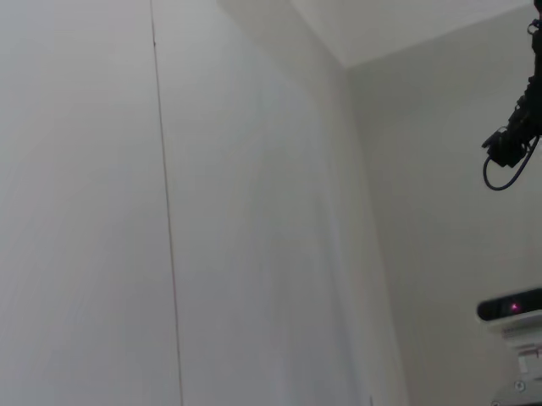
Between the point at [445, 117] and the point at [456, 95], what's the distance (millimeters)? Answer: 76mm
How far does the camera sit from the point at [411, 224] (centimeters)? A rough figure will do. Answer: 160cm
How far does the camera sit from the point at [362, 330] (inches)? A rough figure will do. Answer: 51in
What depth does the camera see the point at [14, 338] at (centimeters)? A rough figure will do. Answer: 47cm
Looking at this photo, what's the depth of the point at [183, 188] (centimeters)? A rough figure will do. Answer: 76cm
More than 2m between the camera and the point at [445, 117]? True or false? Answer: False
